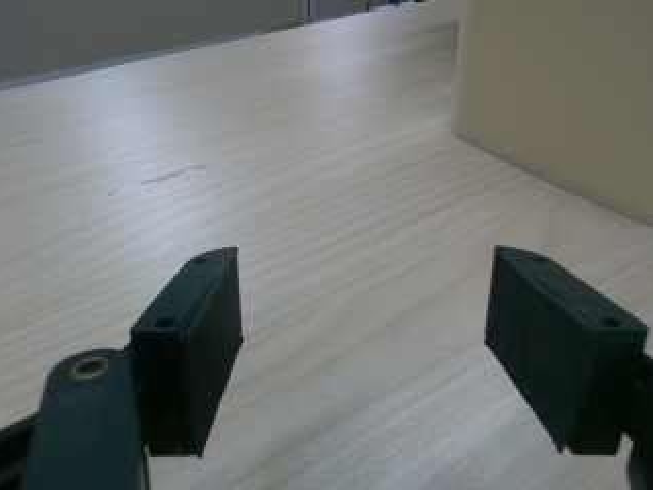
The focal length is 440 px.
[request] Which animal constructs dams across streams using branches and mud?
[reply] The beaver constructs dams from branches and mud.
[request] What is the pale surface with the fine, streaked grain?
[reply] A wood-grain tabletop.
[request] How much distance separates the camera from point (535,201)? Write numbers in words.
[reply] Twenty centimetres
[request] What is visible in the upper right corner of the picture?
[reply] A plain beige object with a curved edge.
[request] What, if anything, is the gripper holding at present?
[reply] The gripper is not holding anything.
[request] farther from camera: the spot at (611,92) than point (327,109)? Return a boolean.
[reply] False
